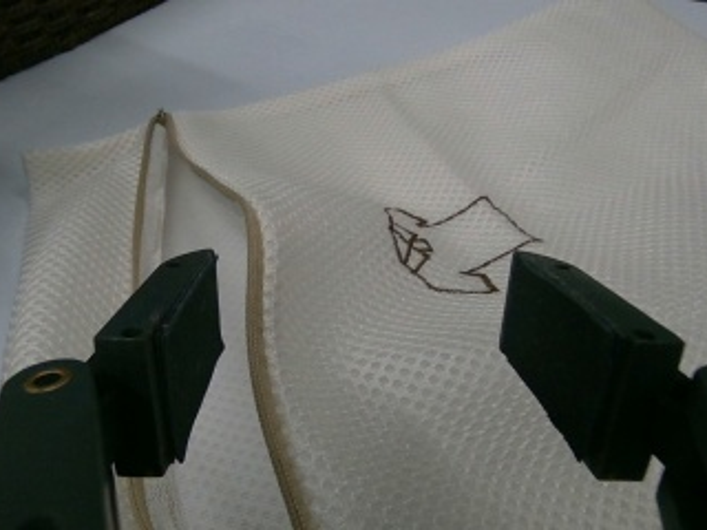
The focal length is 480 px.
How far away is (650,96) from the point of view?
0.26 m

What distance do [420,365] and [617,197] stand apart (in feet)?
0.43

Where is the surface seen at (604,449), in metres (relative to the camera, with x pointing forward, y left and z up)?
(0.075, -0.038, -0.028)

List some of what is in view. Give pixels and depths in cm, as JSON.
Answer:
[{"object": "bag", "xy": [381, 133], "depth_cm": 24.8}]

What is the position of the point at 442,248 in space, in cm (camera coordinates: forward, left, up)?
(19.3, -3.5, 0.7)

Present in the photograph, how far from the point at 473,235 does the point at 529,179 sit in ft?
0.15

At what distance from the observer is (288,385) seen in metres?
0.13

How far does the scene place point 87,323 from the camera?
16.4cm

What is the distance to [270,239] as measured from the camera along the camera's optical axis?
138mm

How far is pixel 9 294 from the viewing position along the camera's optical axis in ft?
0.62

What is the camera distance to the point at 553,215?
20.9 centimetres

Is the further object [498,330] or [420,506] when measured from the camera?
[498,330]

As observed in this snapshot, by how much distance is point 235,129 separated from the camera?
0.25 meters

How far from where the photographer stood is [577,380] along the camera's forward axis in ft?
0.26

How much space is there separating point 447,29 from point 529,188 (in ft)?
0.58

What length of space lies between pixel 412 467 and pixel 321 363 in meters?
0.04

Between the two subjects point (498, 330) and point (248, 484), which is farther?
point (498, 330)

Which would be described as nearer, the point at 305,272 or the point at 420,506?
the point at 420,506
